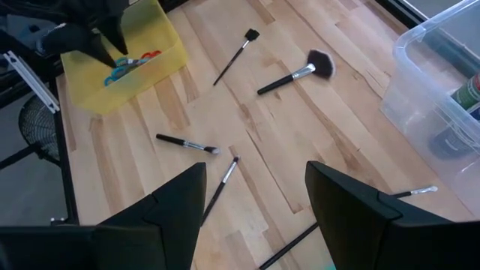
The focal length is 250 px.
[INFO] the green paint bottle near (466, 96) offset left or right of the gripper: 30.5 centimeters to the right.
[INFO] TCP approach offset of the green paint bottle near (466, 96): 23.6 centimeters.
